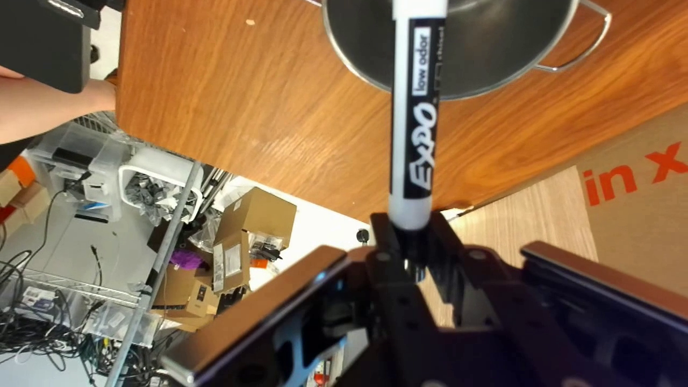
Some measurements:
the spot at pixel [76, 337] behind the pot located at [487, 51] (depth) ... 40 in.
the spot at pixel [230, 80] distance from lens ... 12 in.
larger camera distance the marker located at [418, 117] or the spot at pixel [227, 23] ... The spot at pixel [227, 23].
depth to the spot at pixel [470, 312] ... 4 in.
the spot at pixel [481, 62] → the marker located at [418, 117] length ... 3 in.
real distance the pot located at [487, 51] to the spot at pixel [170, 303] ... 115 in.
